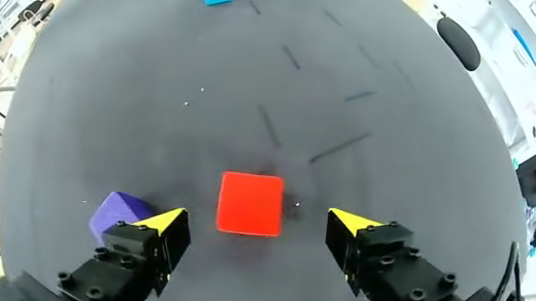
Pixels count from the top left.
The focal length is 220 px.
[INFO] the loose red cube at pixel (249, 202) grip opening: 3.2 centimeters.
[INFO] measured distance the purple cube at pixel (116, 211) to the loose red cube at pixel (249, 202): 7.4 centimeters.
